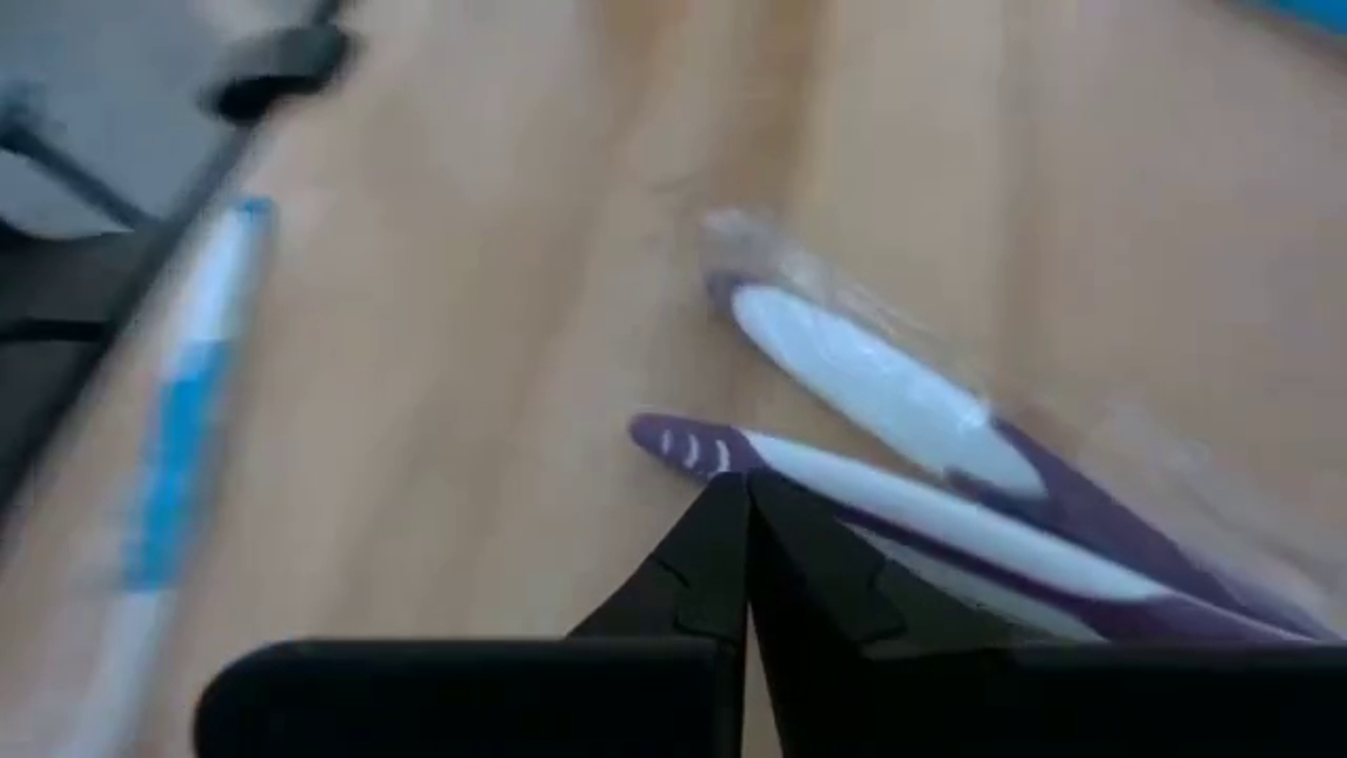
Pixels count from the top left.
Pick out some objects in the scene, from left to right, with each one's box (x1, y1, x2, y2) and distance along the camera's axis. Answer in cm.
- blue and white pen: [61, 198, 276, 758], 17.3 cm
- purple and white toothbrush: [629, 415, 1311, 644], 9.4 cm
- clear plastic wrapper: [701, 208, 1347, 640], 10.3 cm
- purple and white toothbrush: [707, 272, 1339, 640], 10.7 cm

